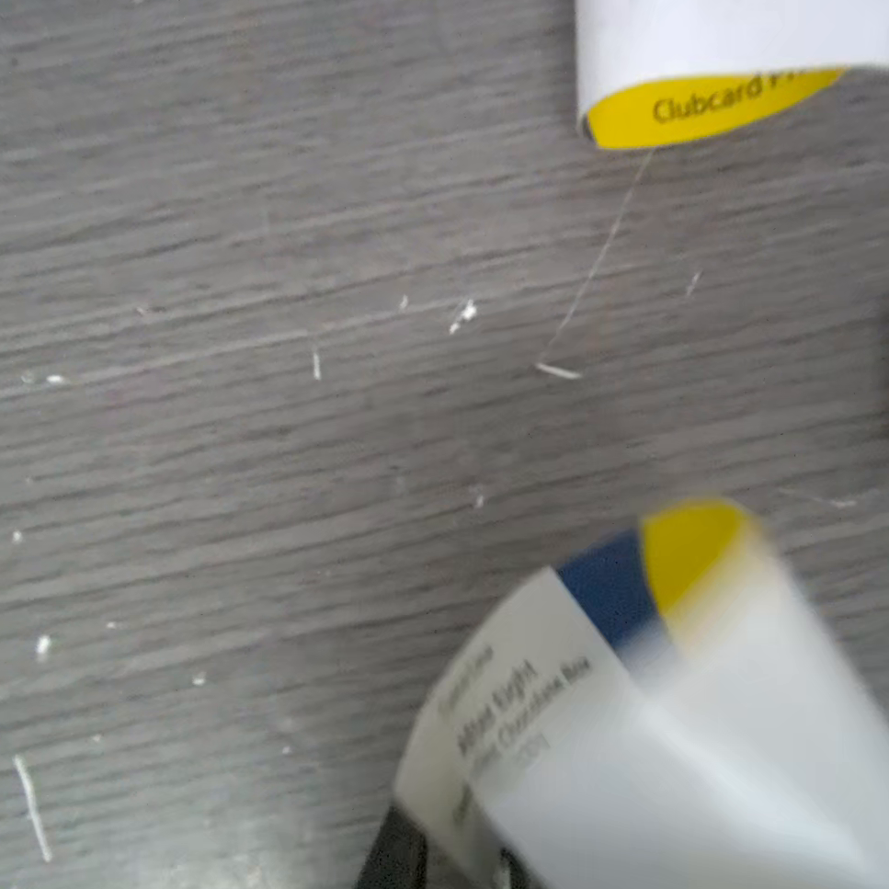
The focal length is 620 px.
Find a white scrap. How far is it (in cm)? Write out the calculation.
Location: (18, 761)
Opposite edges: (17, 754), (48, 862)
Size in the image = √((48 - 17)² + (862 - 754)²) = 112 px
Real size ≈ 1.7 cm
Depth = focal length × real size / size in the image = 620 × 1.7 / 112 = 9.4 cm
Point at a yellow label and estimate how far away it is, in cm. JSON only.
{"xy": [662, 113], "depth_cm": 9.4}
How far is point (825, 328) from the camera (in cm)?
10.1
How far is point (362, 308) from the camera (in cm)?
10.1
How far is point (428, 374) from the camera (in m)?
0.101
